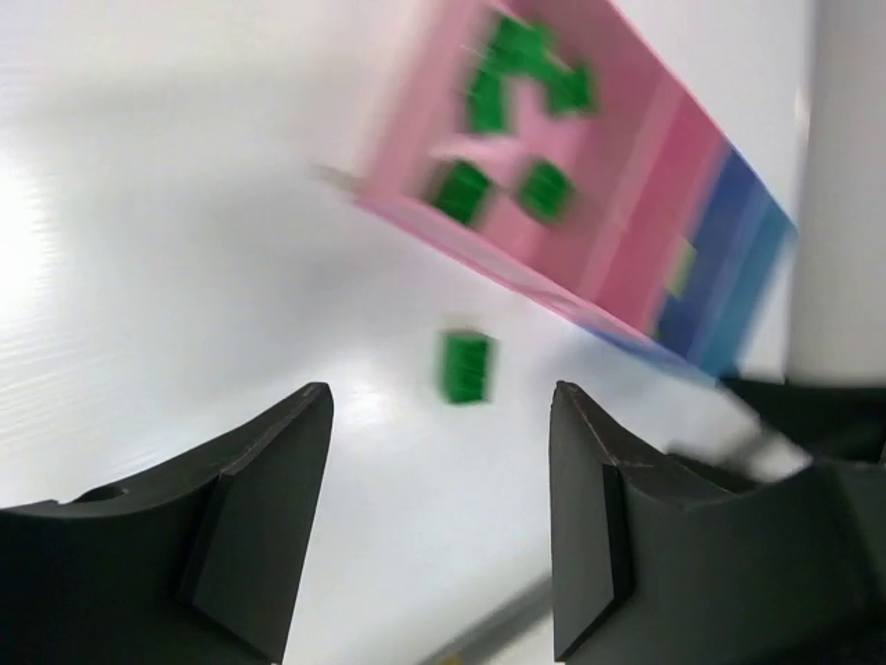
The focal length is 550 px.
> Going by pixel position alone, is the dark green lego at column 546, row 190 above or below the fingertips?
above
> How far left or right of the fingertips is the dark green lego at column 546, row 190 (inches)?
3.1 to the right
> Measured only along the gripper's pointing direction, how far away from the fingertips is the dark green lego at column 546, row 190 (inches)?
9.9
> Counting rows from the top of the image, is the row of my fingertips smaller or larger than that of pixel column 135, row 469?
smaller
